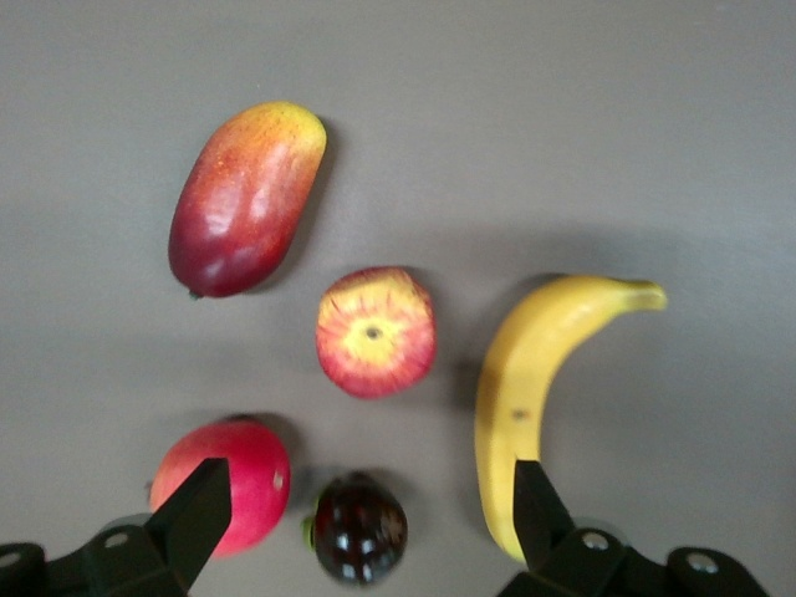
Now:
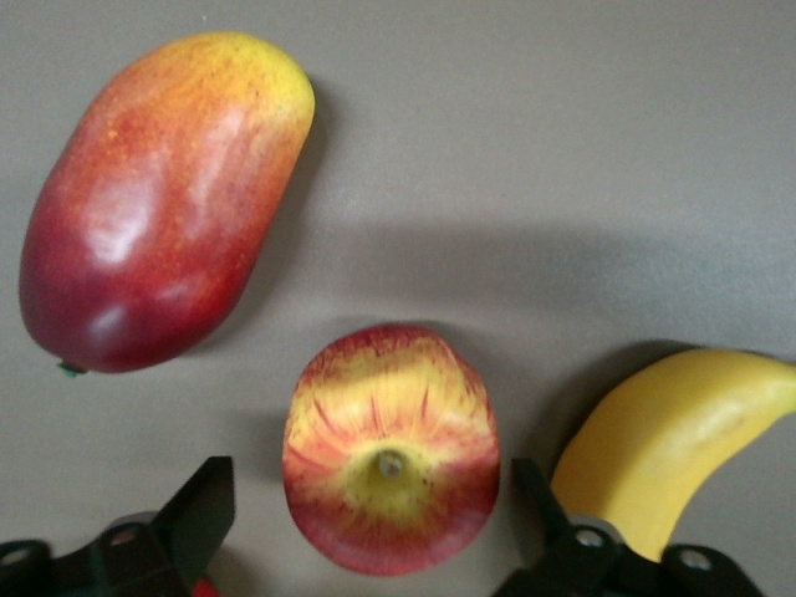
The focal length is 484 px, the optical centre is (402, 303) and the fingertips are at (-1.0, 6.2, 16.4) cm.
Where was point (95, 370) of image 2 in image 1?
[208, 295]
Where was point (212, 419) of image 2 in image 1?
[272, 330]
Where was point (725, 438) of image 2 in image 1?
[577, 325]
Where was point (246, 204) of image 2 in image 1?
[290, 197]
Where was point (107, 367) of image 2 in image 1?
[215, 293]
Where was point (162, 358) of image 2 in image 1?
[245, 288]
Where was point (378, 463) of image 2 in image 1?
[366, 332]
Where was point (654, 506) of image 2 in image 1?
[533, 366]
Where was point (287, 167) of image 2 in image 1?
[312, 175]
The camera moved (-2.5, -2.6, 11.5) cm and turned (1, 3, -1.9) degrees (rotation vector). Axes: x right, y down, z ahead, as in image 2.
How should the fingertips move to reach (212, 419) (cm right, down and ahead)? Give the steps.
In image 1: (272, 330)
Lens distortion: small
Without the rotation = (272, 330) rotated by (-1, -3, 1.9) degrees = (243, 334)
Disparity in y = 334 - 419 = -85 px
Pixels from centre = 334 - 303 = 31 px
Depth = (focal length × move down - pixels from centre × move ahead) / disparity = (484 × (-2.6) - 31 × 11.5) / (-85) = (-1258.4 - 356.5) / (-85) = -1614.9 / (-85) = 19.0 cm
Right of the camera = (x - centre x) × depth / focal length = (212 - 402) × 19.0 / 484 = -7.5 cm
Down from the camera = (y - centre y) × depth / focal length = (419 - 303) × 19.0 / 484 = 4.6 cm
From the fingertips = (right, down, depth) - fingertips = (-7.5, 4.6, 19.0) - (-1.0, 6.2, 16.4) = (-6.5, -1.6, 2.6) cm
Between the fingers? no
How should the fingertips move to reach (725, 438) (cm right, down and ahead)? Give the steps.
In image 1: (577, 325)
Lens distortion: small
Without the rotation = (577, 325) rotated by (-1, -3, 1.9) degrees = (548, 338)
Disparity in x = 548 - 725 = -177 px
Pixels from centre = 548 - 402 = 146 px
Depth = (focal length × move right - pixels from centre × move ahead) / disparity = (484 × (-2.5) - 146 × 11.5) / (-177) = (-1210 - 1679) / (-177) = -2889 / (-177) = 16.3 cm
Right of the camera = (x - centre x) × depth / focal length = (725 - 402) × 16.3 / 484 = 10.9 cm
Down from the camera = (y - centre y) × depth / focal length = (438 - 303) × 16.3 / 484 = 4.5 cm
From the fingertips = (right, down, depth) - fingertips = (10.9, 4.5, 16.3) - (-1.0, 6.2, 16.4) = (11.9, -1.7, -0.1) cm
Between the fingers? no
